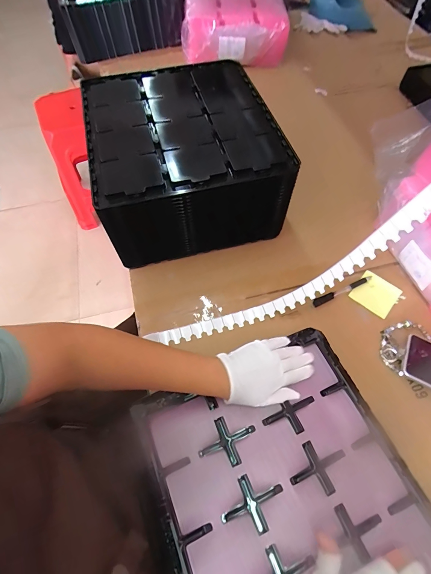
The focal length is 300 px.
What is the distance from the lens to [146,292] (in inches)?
23.13

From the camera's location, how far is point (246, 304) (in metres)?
0.58

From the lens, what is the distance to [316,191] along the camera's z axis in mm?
852

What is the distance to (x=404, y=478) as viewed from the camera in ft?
1.36

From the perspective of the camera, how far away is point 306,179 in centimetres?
87.1

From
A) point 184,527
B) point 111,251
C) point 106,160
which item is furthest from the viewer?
point 111,251

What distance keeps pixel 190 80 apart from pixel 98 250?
1.18 m

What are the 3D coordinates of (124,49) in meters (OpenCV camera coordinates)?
(-0.306, -0.798, 1.002)

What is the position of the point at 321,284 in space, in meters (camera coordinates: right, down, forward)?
(0.181, -0.005, 0.509)

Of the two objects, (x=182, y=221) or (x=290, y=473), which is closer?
(x=290, y=473)

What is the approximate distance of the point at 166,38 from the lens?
1033 mm

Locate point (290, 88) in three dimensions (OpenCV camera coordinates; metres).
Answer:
(0.228, -0.608, 0.912)

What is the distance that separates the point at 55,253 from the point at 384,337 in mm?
1687

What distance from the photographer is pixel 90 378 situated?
1.227 feet

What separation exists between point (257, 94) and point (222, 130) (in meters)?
0.13

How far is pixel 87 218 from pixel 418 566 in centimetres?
161.0

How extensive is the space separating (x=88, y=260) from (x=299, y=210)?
4.085ft

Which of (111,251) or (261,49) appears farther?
(111,251)

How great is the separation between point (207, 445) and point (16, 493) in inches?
10.14

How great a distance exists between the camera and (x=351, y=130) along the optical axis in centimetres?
86.4

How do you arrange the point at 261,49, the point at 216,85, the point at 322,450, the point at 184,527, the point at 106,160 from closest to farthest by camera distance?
the point at 184,527, the point at 322,450, the point at 106,160, the point at 216,85, the point at 261,49

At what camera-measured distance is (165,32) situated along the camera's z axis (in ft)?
3.28

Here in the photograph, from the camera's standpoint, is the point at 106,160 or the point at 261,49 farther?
the point at 261,49
